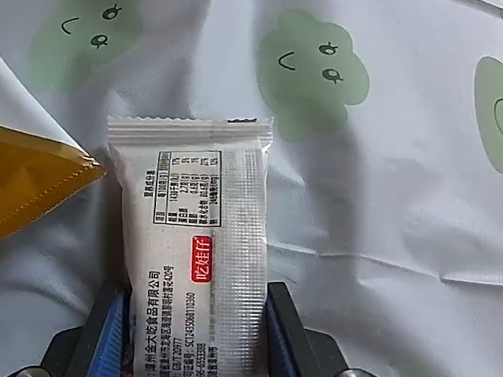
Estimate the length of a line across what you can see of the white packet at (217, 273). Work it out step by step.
True span ≈ 3.6 cm
Endpoints: (128, 275), (266, 273)
Span in the image = √((266 − 128)² + (275 − 273)²) = 138 px
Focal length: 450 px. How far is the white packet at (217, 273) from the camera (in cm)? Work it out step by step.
Depth = focal length × true span ÷ span in the image = 450 × 3.6 ÷ 138 = 11.7 cm
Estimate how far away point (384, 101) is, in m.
0.16
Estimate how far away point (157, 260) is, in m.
0.12
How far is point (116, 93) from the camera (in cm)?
15.4
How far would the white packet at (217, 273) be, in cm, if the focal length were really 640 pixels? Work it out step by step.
Depth = focal length × true span ÷ span in the image = 640 × 3.6 ÷ 138 = 16.7 cm
